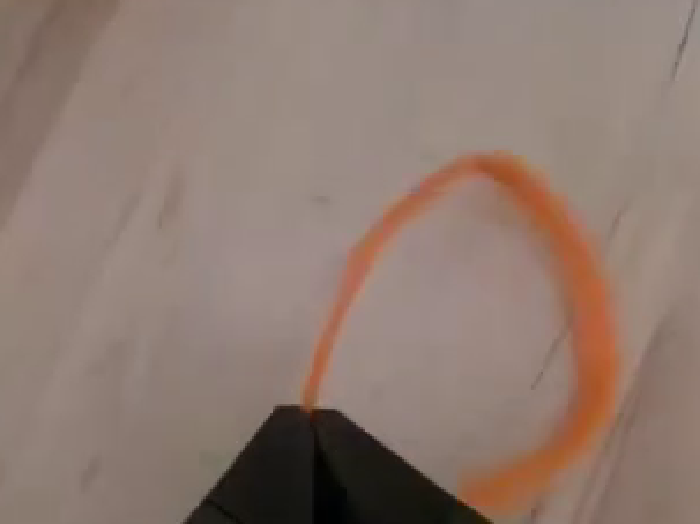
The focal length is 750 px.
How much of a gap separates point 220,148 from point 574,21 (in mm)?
70

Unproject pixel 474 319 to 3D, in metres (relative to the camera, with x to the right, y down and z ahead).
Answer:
(0.021, 0.010, 0.131)

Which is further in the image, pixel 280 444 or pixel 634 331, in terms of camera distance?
pixel 634 331

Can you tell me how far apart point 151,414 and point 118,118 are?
0.166 feet

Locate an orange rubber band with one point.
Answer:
(511,335)

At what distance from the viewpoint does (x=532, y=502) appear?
4.99 inches

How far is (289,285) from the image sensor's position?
0.413 ft

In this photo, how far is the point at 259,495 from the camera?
0.075 metres

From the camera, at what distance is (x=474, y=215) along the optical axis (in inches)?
5.34

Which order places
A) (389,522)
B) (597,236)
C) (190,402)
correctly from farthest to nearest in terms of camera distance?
(597,236) → (190,402) → (389,522)

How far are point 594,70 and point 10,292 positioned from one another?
0.364ft

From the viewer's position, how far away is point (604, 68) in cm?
14.7

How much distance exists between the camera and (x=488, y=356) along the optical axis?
0.428 feet

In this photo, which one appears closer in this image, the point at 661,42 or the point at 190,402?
the point at 190,402

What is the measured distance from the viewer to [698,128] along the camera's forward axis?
0.148 metres

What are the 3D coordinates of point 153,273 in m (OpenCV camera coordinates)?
(-0.033, 0.002, 0.121)

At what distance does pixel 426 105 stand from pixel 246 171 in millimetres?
35

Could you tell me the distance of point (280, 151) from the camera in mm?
131
